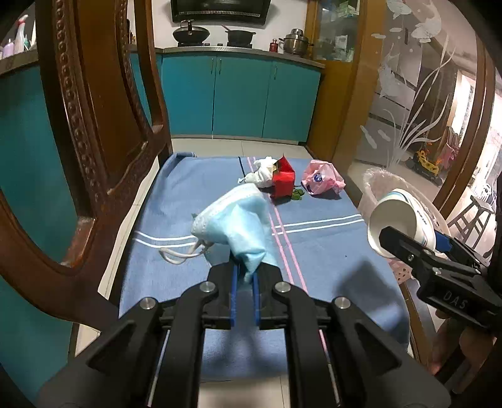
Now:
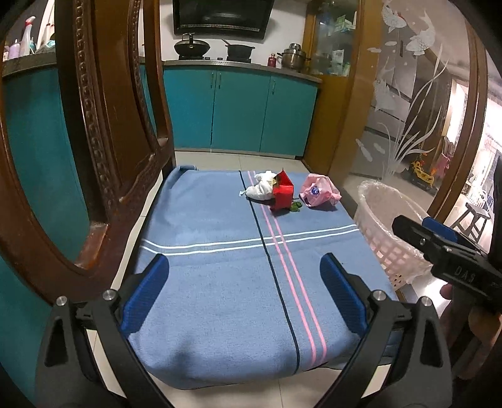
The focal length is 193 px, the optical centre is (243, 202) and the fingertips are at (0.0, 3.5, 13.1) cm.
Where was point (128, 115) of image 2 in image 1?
[116, 104]
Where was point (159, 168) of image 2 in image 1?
[153, 156]
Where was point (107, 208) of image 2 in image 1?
[93, 202]
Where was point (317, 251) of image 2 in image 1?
[320, 243]
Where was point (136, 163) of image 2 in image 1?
[126, 152]
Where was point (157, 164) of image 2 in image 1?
[151, 152]
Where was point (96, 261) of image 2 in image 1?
[82, 258]
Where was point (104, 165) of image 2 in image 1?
[89, 156]
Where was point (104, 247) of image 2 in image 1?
[91, 243]
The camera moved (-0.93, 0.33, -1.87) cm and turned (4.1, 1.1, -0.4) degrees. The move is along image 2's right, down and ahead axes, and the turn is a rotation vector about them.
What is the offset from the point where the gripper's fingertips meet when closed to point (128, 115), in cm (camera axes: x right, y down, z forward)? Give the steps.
In image 1: (116, 104)
Lens distortion: too large to triangulate
Depth by eye ≈ 21.1 cm
Right of the camera ≈ -15.8 cm
Down from the camera ≈ -11.9 cm
Offset = (right, down, depth) - fingertips = (-15.8, -11.9, 21.1) - (0.0, 3.5, 13.1) = (-15.8, -15.4, 8.0) cm
Would the fingertips close on that exact spot? no
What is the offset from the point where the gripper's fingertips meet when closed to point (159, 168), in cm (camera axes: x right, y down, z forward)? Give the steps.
In image 1: (153, 156)
Lens distortion: too large to triangulate
Depth by eye ≈ 32.1 cm
Right of the camera ≈ -15.1 cm
Down from the camera ≈ -6.2 cm
Offset = (right, down, depth) - fingertips = (-15.1, -6.2, 32.1) - (0.0, 3.5, 13.1) = (-15.1, -9.7, 19.0) cm
Would the fingertips close on that exact spot? no
